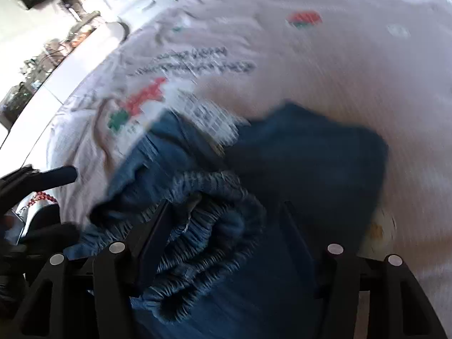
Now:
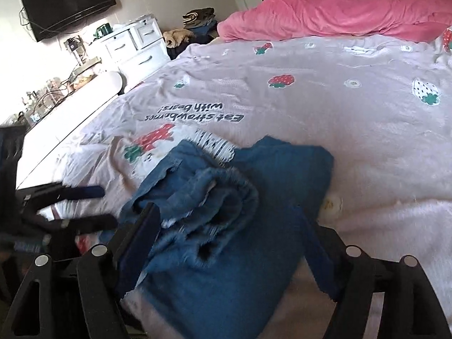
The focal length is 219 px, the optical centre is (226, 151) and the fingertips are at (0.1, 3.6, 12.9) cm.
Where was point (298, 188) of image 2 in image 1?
[332, 199]
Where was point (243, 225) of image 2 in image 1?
[239, 262]
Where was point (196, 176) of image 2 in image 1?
[171, 187]
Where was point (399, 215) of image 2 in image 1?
out of view
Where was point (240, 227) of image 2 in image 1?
[234, 266]
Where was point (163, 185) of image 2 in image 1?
[135, 190]
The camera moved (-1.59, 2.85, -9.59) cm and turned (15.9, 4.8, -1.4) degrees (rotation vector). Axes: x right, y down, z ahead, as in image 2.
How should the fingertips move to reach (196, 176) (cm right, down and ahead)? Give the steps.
In image 1: (171, 187)
Lens distortion: small
Corrected for the turn = (171, 187) rotated by (-15.9, -4.8, 1.4) degrees = (143, 254)
Shift in y = 254 - 176 = 78 px
Pixels from centre = 254 - 151 = 103 px
Depth = (focal length * move down - pixels from centre * move ahead) / shift = (219 * 2.85 - 103 * (-9.59)) / 78 = (624.15 - (-987.77)) / 78 = 1611.92 / 78 = 20.7 cm
Right of the camera = (x - centre x) * depth / focal length = (196 - 226) * 20.7 / 219 = -2.8 cm
Down from the camera = (y - centre y) * depth / focal length = (176 - 151) * 20.7 / 219 = 2.4 cm
Offset = (right, down, depth) - fingertips = (-2.8, 2.4, 20.7) - (0.1, 3.6, 12.9) = (-2.9, -1.2, 7.8) cm
Is that point where the fingertips would close? no
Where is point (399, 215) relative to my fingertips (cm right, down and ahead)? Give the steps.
In image 1: out of view, so can't triangulate
Depth by eye ≈ 14.3 cm
Right of the camera ≈ 15.4 cm
Down from the camera ≈ 5.8 cm
Offset = (right, down, depth) - fingertips = (15.4, 5.8, 14.3) - (0.1, 3.6, 12.9) = (15.3, 2.2, 1.4) cm
Is that point where the fingertips would close? no
